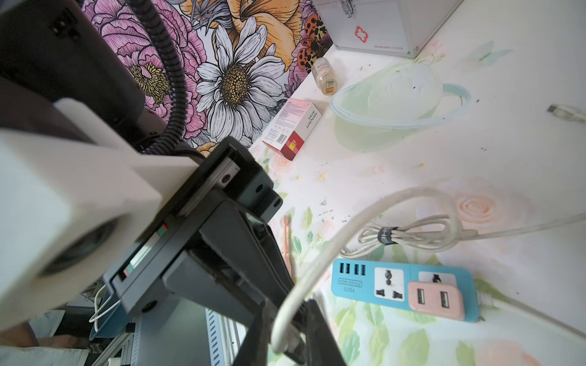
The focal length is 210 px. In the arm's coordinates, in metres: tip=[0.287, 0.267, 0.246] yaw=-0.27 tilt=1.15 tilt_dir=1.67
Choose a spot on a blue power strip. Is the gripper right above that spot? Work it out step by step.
Blue power strip: at (359, 277)
Going straight down, the gripper lands at: (289, 308)
Error right in the picture ≈ -0.044 m (measured parallel to the ground, though from here the point appears right of the landing spot)
Error up in the picture ≈ 0.049 m
Picture right, in the arm's axes = (cos(yaw), sin(yaw)) = (cos(-0.27), sin(-0.27)) = (0.964, -0.267)
Picture up, in the arm's axes = (-sin(yaw), cos(yaw)) = (0.267, 0.964)
Move = error right * picture right + error up * picture up = -0.044 * (0.964, -0.267) + 0.049 * (0.267, 0.964) = (-0.029, 0.059) m
New position = tip + move = (0.287, 0.267) + (-0.029, 0.059) = (0.258, 0.326) m
Length of the move = sqrt((-0.029)^2 + 0.059^2) = 0.066 m
Lined up (within 0.02 m)? 0.066 >= 0.02, so no
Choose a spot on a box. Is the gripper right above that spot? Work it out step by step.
Box: at (296, 120)
Going straight down, the gripper lands at: (289, 308)
Error right in the picture ≈ -0.129 m (measured parallel to the ground, though from here the point appears right of the landing spot)
Error up in the picture ≈ 0.388 m
Picture right, in the arm's axes = (cos(yaw), sin(yaw)) = (cos(-0.27), sin(-0.27)) = (0.964, -0.267)
Picture up, in the arm's axes = (-sin(yaw), cos(yaw)) = (0.267, 0.964)
Move = error right * picture right + error up * picture up = -0.129 * (0.964, -0.267) + 0.388 * (0.267, 0.964) = (-0.021, 0.408) m
New position = tip + move = (0.287, 0.267) + (-0.021, 0.408) = (0.266, 0.675) m
Length of the move = sqrt((-0.021)^2 + 0.408^2) = 0.409 m
Lined up (within 0.02 m)? 0.409 >= 0.02, so no
